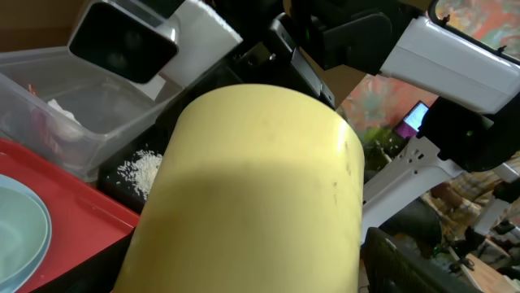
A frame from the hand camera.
Input: Estimate how far the red tray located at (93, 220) sits to the left or right of the gripper tips.
Options: 23.7 centimeters left | 23.7 centimeters right
Output: 23.7 centimeters left
Input: how far the blue-white plate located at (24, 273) from gripper fingers
Options: 32.4 centimeters | 19.7 centimeters
Output: 32.4 centimeters
Input: Teleop check — nudging the hand 9 centimeters forward, would it still be short of the red tray?
Options: No | Yes
Output: Yes
